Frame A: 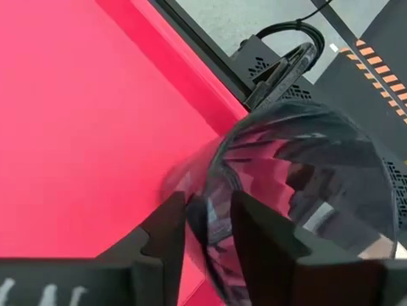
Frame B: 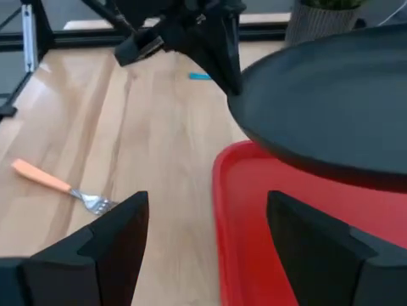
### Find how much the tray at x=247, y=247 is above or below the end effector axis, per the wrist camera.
down: 6.1 in

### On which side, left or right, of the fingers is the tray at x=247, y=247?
right

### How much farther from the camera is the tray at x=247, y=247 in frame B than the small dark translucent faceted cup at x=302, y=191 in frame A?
7.1 in

